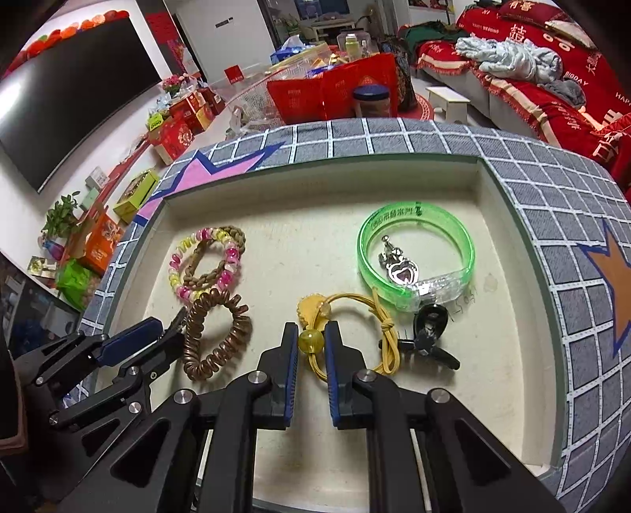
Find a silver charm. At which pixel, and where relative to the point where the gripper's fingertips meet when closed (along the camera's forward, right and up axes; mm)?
(398, 264), offset (4, 51, 40)

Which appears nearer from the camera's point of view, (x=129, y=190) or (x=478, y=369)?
(x=478, y=369)

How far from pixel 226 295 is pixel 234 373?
0.158 feet

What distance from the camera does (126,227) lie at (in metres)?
1.37

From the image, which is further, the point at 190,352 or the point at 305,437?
the point at 190,352

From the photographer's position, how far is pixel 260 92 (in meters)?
0.53

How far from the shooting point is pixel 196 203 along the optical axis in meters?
0.20

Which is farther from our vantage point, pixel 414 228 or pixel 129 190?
pixel 129 190

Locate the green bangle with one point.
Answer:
(414,236)

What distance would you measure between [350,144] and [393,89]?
1.532ft

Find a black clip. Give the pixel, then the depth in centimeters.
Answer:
(429, 331), 10.2 centimeters

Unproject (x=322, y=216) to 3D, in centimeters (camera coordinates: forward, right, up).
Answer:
(18.0, 1.0, 4.0)

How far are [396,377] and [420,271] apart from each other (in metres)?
0.07

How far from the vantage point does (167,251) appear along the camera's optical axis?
212 millimetres

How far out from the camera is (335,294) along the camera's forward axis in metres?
0.13

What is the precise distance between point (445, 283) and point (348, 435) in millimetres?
94

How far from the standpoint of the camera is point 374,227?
151 mm

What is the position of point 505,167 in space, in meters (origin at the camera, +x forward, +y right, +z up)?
(0.172, 0.203, 0.105)

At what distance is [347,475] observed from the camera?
0.09 meters

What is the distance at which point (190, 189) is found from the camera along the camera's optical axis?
0.648ft

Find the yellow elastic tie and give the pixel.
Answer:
(355,311)

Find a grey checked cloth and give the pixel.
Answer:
[552, 189]
